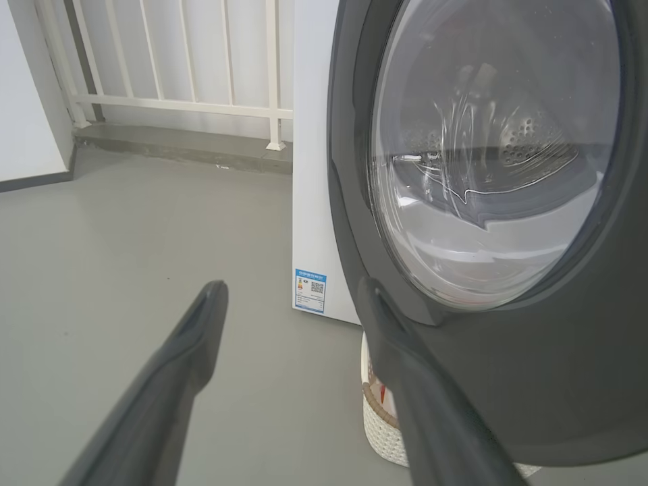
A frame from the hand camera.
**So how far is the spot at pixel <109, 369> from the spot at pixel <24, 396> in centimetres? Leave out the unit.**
14.0

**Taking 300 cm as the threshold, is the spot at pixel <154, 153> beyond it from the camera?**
no

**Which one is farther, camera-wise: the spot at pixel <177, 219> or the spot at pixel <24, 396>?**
spot at pixel <177, 219>

